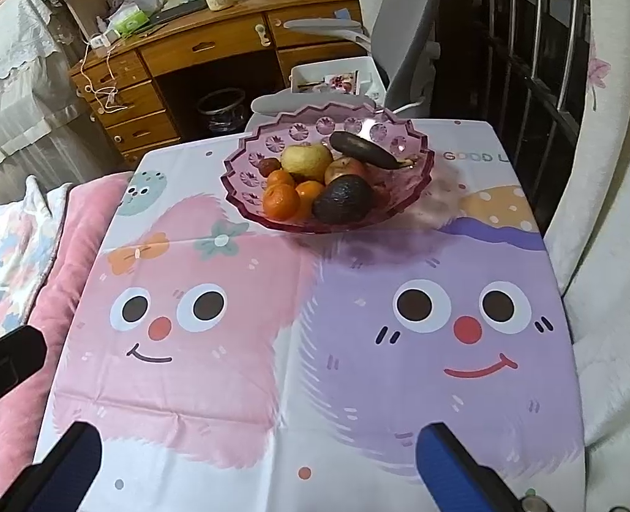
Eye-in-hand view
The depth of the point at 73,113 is 132.9 cm.
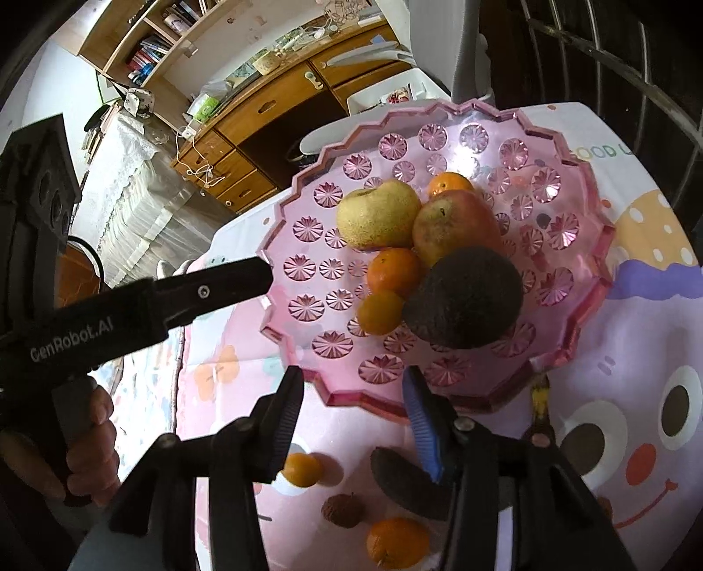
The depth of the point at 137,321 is 5.7 cm.
